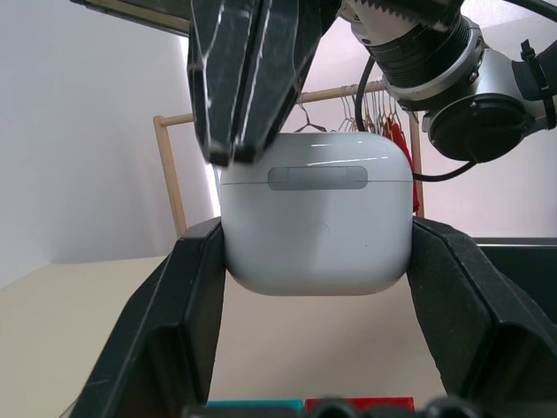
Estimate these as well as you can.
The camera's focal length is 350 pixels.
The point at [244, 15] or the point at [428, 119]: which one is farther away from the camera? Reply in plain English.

I think the point at [428, 119].

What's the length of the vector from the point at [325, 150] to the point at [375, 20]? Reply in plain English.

roughly 0.15 m

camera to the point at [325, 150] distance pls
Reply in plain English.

Estimated at 0.09 m.

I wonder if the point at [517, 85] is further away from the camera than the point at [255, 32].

yes

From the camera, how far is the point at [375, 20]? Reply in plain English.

I'd estimate 0.19 m.

